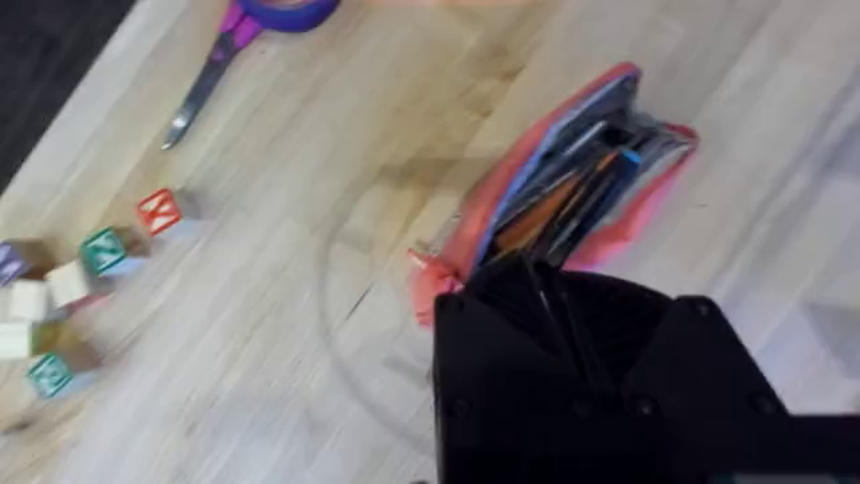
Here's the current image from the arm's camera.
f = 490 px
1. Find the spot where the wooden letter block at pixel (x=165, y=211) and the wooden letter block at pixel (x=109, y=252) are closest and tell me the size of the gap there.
0.9 in
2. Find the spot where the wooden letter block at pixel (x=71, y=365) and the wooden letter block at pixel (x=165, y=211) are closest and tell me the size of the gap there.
4.5 in
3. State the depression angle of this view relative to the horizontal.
84°
